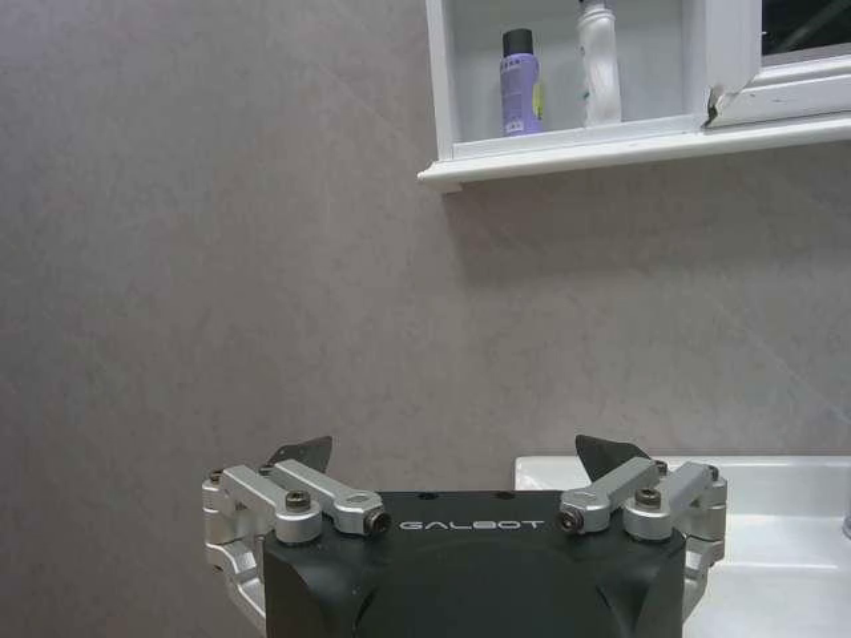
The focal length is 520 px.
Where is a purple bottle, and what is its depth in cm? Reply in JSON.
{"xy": [519, 69], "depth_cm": 58.0}
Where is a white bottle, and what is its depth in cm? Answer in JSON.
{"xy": [599, 49], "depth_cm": 55.1}
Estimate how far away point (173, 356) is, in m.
0.812
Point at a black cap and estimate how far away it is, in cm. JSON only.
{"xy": [519, 39], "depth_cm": 58.1}
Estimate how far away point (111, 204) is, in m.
0.792
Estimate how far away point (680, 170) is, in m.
0.620
